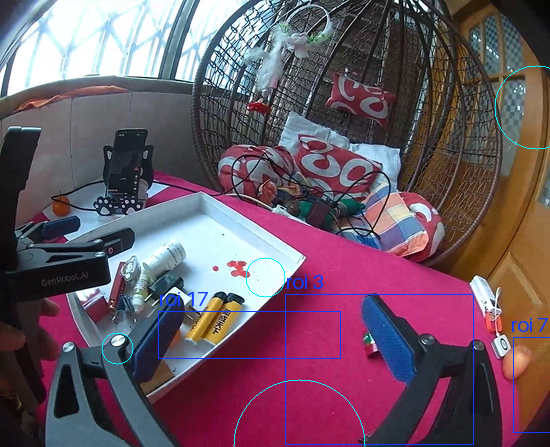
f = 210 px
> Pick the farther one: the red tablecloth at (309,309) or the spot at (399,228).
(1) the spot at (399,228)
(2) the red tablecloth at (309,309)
1
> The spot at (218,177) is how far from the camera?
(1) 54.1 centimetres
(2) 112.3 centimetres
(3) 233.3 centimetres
1
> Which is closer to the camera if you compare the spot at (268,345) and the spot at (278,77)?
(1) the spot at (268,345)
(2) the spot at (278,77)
1
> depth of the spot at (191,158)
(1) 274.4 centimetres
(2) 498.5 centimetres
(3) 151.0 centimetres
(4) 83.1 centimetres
4
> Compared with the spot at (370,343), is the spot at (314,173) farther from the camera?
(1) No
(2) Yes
2
